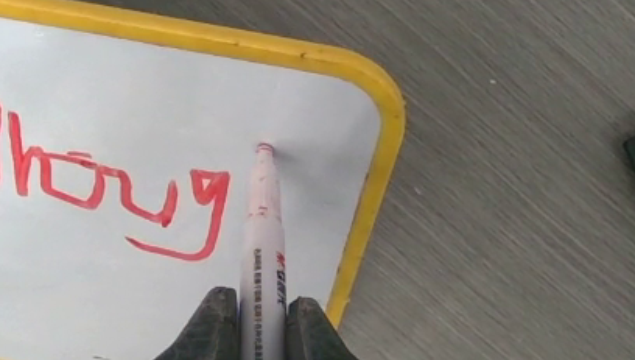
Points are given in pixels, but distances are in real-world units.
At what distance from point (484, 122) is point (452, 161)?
0.081 feet

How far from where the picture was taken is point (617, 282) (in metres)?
0.342

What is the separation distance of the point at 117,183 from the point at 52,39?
0.051m

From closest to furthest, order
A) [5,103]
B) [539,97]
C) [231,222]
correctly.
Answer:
[5,103] < [231,222] < [539,97]

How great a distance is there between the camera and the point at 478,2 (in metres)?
0.338

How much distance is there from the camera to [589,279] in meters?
0.342

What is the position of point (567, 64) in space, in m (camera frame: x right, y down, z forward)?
(0.121, -0.055, 0.339)

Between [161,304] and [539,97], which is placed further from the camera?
[539,97]

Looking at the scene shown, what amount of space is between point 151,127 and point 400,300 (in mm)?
197

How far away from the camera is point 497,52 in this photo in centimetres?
33.8

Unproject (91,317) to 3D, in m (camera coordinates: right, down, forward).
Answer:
(-0.091, 0.055, 0.261)

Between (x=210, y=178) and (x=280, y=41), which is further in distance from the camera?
(x=210, y=178)

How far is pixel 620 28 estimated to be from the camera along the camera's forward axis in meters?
0.339

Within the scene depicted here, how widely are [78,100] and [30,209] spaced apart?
0.188 ft

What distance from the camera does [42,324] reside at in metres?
0.273

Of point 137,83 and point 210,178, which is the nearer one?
point 137,83

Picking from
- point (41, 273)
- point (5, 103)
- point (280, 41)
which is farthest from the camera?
point (41, 273)

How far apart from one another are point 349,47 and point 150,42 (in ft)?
0.619

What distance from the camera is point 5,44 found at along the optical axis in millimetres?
165

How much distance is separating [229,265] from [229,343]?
109mm

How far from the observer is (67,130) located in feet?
0.604

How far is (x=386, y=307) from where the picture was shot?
1.113 ft

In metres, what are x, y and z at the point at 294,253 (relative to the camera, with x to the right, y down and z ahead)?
(-0.008, 0.024, 0.214)
